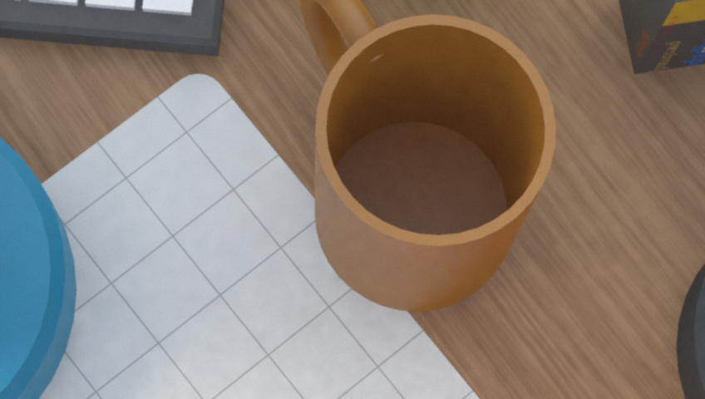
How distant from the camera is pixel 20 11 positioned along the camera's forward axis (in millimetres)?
583

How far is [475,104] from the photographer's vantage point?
1.801 feet

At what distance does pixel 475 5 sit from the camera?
0.60 m

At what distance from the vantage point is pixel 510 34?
59.9 cm

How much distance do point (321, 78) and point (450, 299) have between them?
0.09 m

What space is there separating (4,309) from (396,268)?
122 mm

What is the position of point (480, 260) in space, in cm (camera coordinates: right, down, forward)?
(3.8, 1.8, 51.6)

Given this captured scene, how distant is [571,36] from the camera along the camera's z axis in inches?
23.61

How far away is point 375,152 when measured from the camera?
0.58 metres

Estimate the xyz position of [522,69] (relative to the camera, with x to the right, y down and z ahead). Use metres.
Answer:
(0.048, -0.036, 0.491)

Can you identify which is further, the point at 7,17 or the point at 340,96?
the point at 7,17

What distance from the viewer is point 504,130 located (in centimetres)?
54.6

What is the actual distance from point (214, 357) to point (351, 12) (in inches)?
5.15

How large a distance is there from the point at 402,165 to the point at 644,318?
9.4 cm

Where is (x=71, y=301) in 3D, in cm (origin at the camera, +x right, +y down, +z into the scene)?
(-9.0, 3.2, 55.9)

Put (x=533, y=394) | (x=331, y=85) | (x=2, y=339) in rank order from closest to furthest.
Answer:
(x=331, y=85), (x=2, y=339), (x=533, y=394)

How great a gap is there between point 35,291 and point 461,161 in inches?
5.78

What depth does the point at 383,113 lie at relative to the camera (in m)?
0.57

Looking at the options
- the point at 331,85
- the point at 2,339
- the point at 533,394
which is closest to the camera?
the point at 331,85

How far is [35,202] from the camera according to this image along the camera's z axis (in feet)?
1.79

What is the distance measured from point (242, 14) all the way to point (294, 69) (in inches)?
1.04

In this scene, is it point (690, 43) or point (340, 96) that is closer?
point (340, 96)
